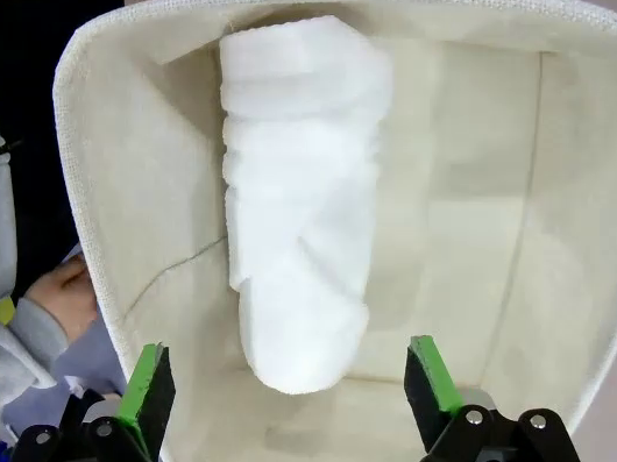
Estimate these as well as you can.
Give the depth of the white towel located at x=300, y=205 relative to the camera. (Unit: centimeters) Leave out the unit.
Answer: 19.7
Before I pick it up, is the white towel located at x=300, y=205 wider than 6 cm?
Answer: yes
